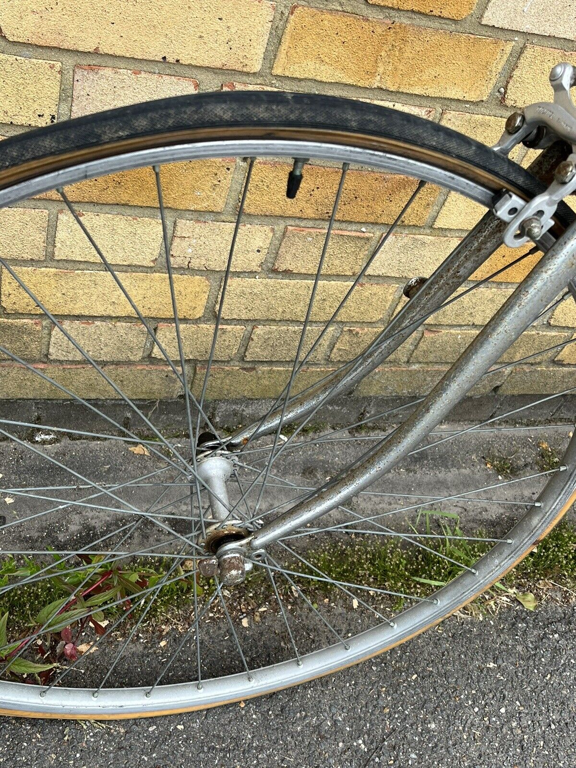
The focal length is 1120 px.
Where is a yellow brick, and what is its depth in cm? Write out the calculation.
Pixel: (388, 56)
Opposite edges: (282, 42), (501, 67)
Apparent span = √((501 - 282)² + (67 - 42)²) = 220 px
Physical span ≈ 18.6 cm
Distance from the camera = focal length × physical span / apparent span = 1120 × 18.6 / 220 = 94.7 cm
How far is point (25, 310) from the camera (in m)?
1.05
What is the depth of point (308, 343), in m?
1.17
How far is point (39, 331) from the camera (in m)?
1.07
